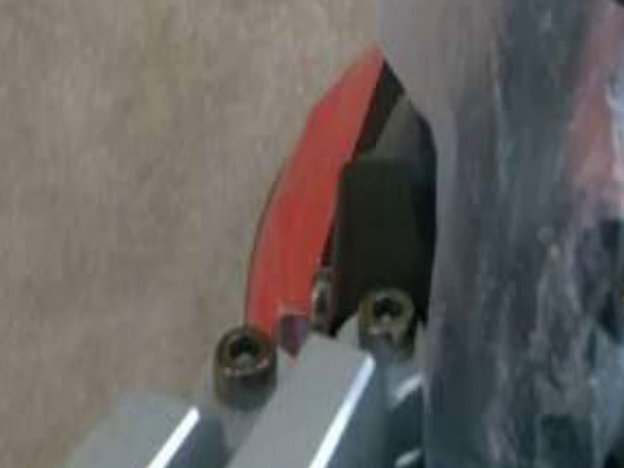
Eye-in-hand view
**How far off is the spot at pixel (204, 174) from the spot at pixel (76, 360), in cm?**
Somewhere around 11.3 cm.

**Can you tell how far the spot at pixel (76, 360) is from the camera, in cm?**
Estimated at 44.2 cm.

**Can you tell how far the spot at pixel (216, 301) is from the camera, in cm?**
The spot at pixel (216, 301) sits about 46.3 cm away.

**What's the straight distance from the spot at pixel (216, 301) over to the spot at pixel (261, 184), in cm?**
approx 6.4 cm

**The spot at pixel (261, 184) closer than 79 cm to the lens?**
yes

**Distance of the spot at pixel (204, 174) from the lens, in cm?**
It's roughly 47.0 cm from the lens.

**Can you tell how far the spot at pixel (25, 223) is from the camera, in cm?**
Its depth is about 44.4 cm.

